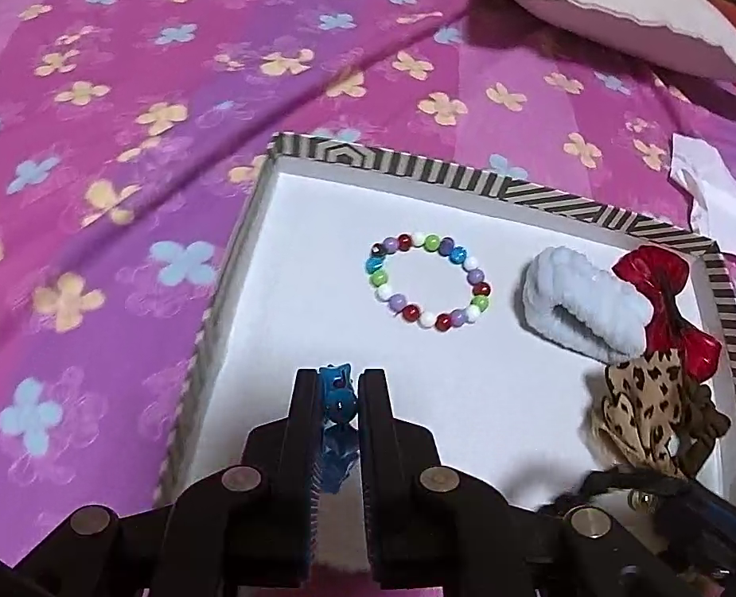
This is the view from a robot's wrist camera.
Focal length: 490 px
- Which of the surface at (469, 36) and the surface at (317, 290) is at the front, depth-wise?
= surface at (317, 290)
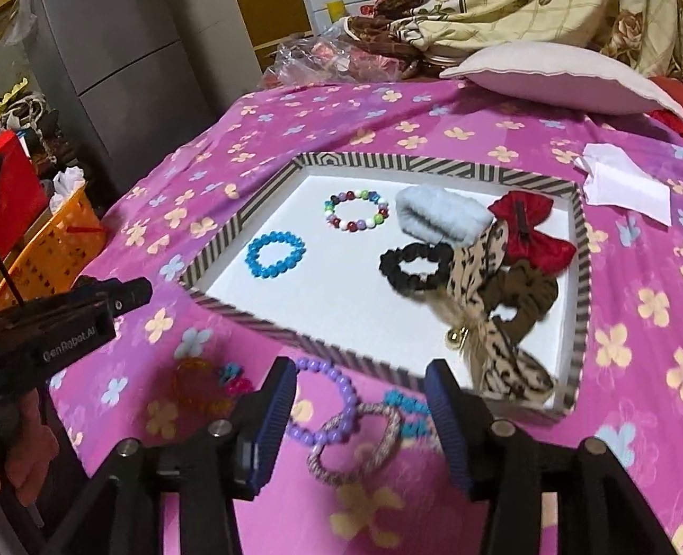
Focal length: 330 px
- Which of the surface at (581, 300) and the surface at (118, 326) is at the front, depth-wise?
= surface at (581, 300)
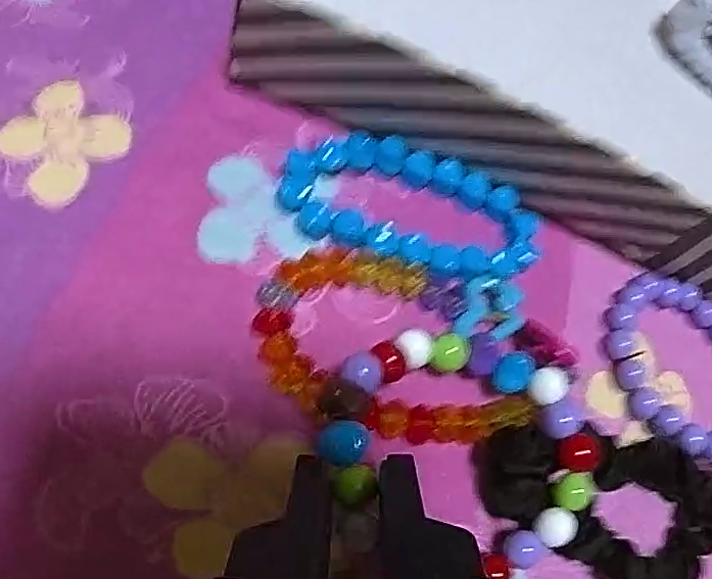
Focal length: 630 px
- Which of the surface at (661, 143) and the surface at (387, 231) is at the front, depth-wise?
= surface at (387, 231)
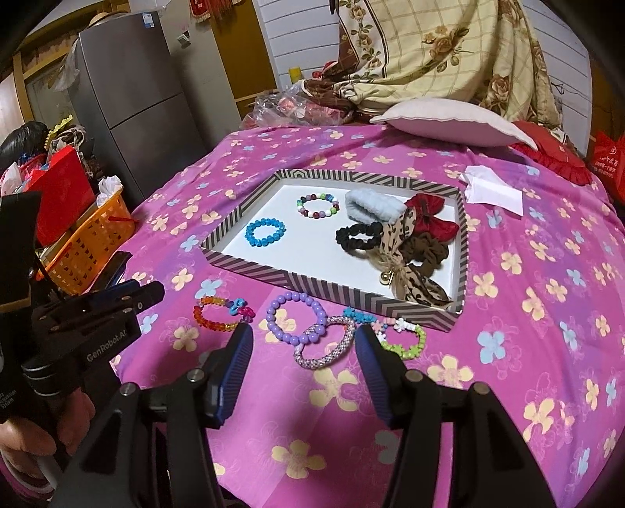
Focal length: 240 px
- Which of the surface at (359, 221) and the surface at (169, 157) is at the front, depth-wise?
= surface at (359, 221)
